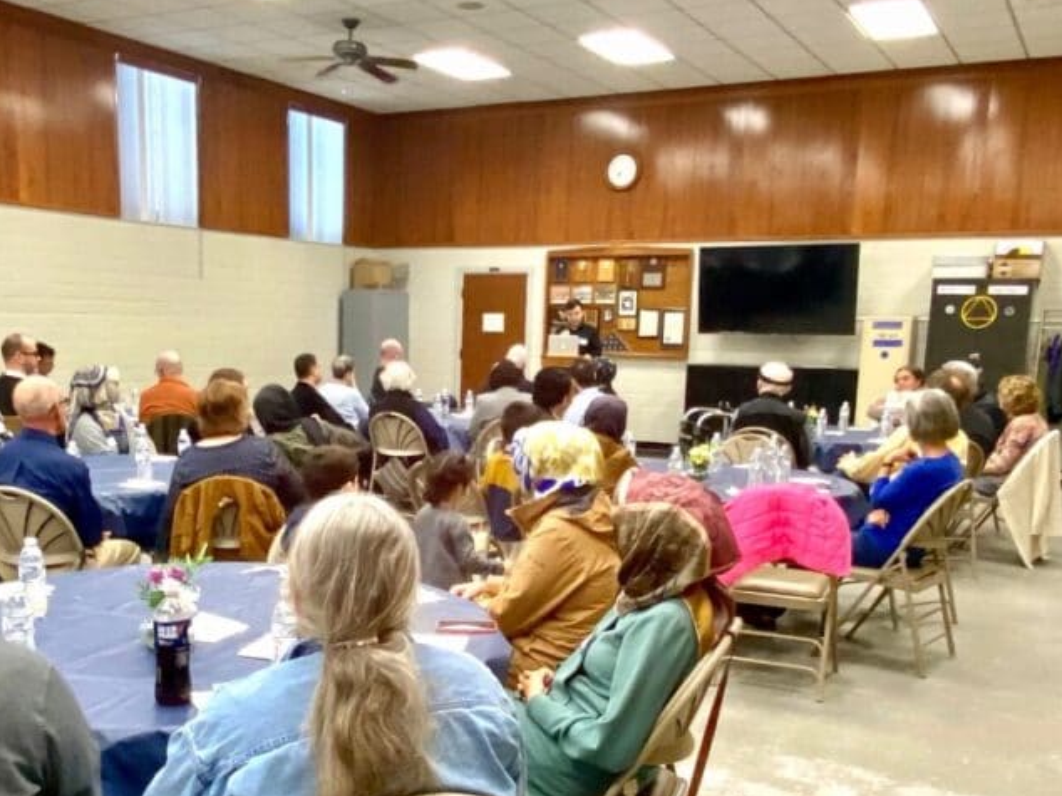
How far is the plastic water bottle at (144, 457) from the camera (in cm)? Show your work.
Endpoints: (137, 423), (147, 482)
True size ≈ 29.0 cm
Size in the image = √((147 - 137)² + (482 - 423)²) = 60 px
Focal length ≈ 1100 px
Distance from the camera = focal length · true size / size in the image = 1100 · 29.0 / 60 = 531.7 cm
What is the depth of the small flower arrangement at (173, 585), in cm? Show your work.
Endpoints: (140, 589), (200, 589)
True size ≈ 13.1 cm
Size in the image = 200 - 140 = 60 px
Distance from the camera = focal length · true size / size in the image = 1100 · 13.1 / 60 = 240.2 cm
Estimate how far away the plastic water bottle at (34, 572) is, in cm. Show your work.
Endpoints: (24, 537), (41, 616)
True size ≈ 21.9 cm
Size in the image = √((41 - 24)² + (616 - 537)²) = 81 px
Distance from the camera = focal length · true size / size in the image = 1100 · 21.9 / 81 = 297.4 cm
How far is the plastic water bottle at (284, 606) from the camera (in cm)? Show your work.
Endpoints: (282, 565), (282, 658)
True size ≈ 20.8 cm
Size in the image = 658 - 565 = 93 px
Distance from the camera = focal length · true size / size in the image = 1100 · 20.8 / 93 = 246.0 cm
